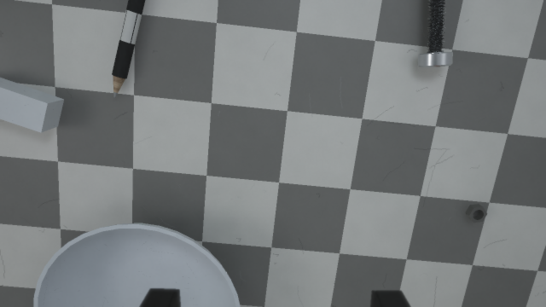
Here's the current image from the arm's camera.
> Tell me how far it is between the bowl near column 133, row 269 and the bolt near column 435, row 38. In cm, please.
29 cm
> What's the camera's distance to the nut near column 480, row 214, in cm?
32 cm
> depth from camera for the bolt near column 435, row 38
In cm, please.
27 cm
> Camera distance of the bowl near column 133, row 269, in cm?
32 cm
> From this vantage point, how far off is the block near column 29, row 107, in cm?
27 cm
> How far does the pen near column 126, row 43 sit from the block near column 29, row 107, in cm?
8 cm
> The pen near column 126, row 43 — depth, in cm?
27 cm
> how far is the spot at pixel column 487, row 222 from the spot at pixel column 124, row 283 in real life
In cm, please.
31 cm
